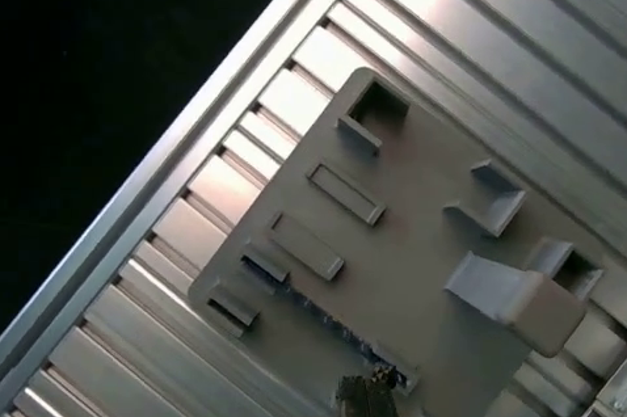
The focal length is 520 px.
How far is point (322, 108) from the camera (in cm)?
37.3
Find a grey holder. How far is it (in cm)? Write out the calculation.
Location: (521, 299)
Endpoints: (499, 323), (534, 272)
Span in the image = √((534 - 499)² + (323 - 272)²) = 62 px
Physical span ≈ 2.7 cm
Distance from the camera = focal length × physical span / span in the image = 520 × 2.7 / 62 = 22.6 cm
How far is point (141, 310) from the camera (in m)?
0.370
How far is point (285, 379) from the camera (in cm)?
36.4
